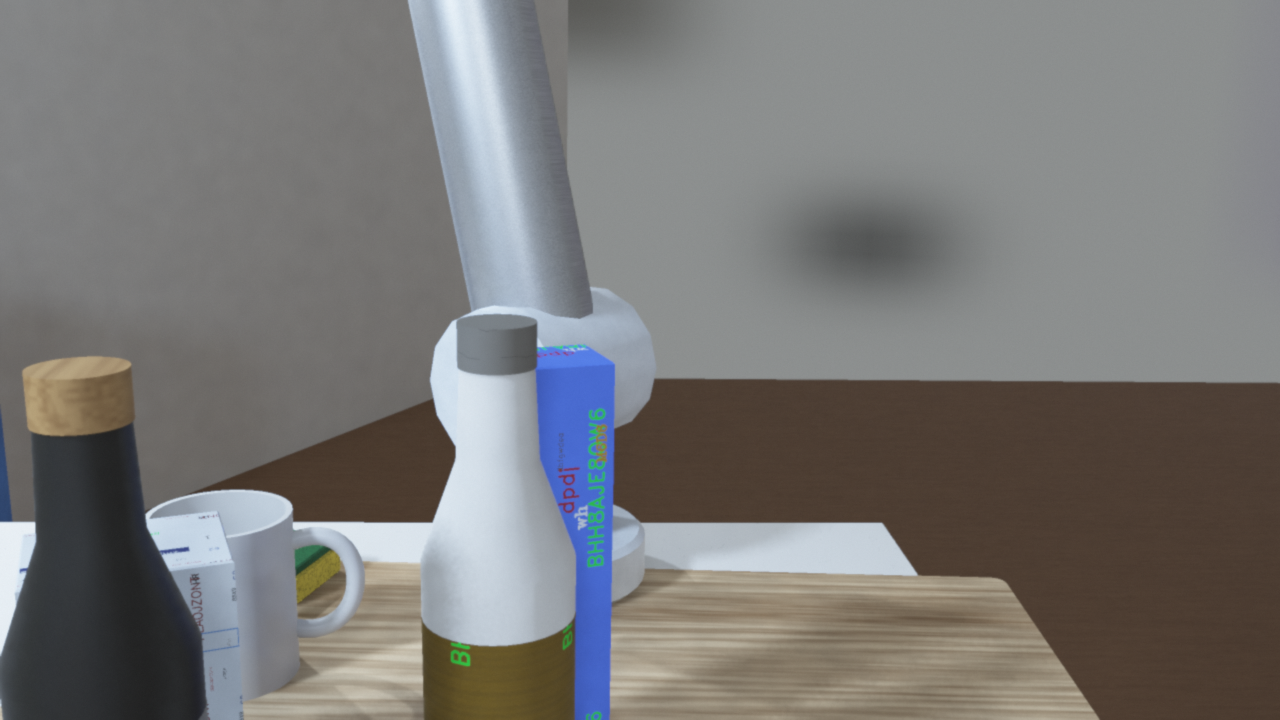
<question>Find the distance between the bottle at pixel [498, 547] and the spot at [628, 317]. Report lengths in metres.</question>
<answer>About 0.34 meters.</answer>
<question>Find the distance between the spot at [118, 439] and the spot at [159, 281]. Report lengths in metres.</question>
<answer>About 3.38 meters.</answer>
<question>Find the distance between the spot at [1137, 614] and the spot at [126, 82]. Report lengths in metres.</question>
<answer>About 3.02 meters.</answer>
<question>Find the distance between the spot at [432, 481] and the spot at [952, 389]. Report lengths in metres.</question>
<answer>About 2.41 meters.</answer>
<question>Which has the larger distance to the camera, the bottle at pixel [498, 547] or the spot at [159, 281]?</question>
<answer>The spot at [159, 281].</answer>
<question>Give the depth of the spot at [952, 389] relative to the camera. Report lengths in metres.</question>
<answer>About 5.16 meters.</answer>
